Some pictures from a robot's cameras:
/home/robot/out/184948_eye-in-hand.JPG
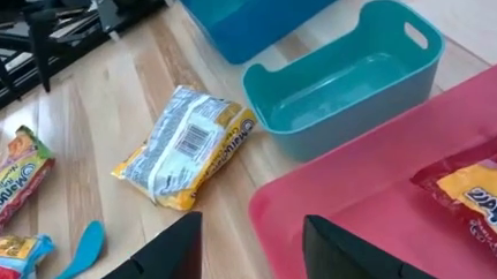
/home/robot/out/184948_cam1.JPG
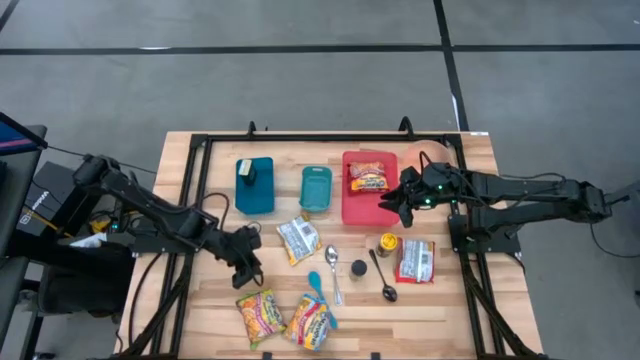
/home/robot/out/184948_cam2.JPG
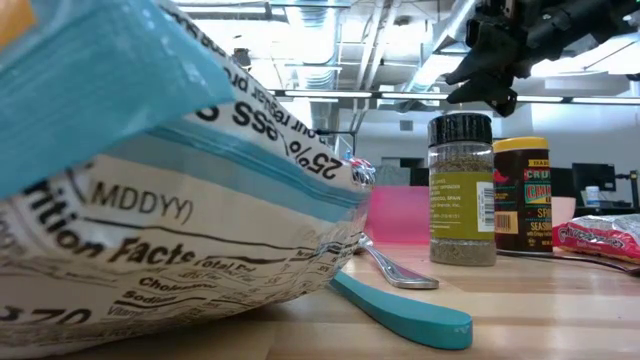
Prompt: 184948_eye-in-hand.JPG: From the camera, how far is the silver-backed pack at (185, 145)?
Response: Approx. 36.4 centimeters

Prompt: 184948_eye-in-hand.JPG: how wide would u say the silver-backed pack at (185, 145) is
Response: Approx. 12.1 centimeters

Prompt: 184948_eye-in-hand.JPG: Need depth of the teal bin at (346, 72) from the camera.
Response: Approx. 37.5 centimeters

